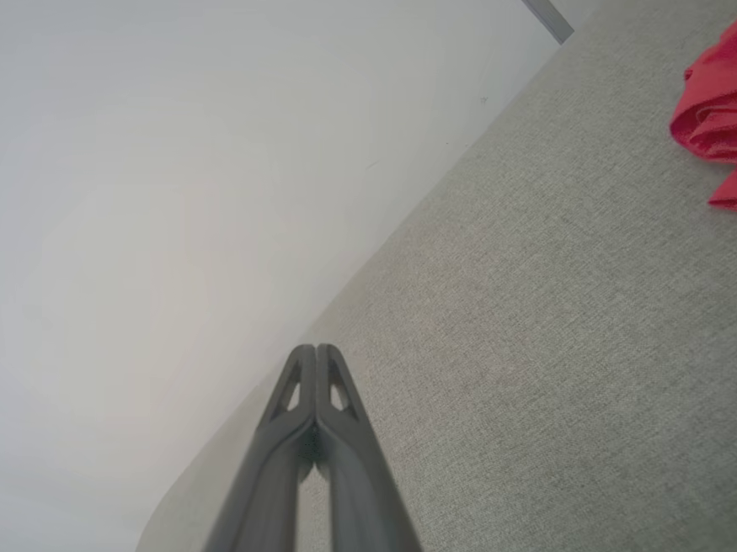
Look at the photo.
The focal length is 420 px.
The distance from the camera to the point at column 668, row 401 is 0.163 meters.
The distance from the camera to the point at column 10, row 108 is 0.420 meters.
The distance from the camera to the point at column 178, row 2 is 0.429 meters.
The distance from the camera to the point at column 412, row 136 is 0.548 meters.
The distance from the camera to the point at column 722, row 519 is 0.136 meters.
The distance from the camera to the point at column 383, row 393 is 0.281 meters.
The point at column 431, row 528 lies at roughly 0.205 meters from the camera.
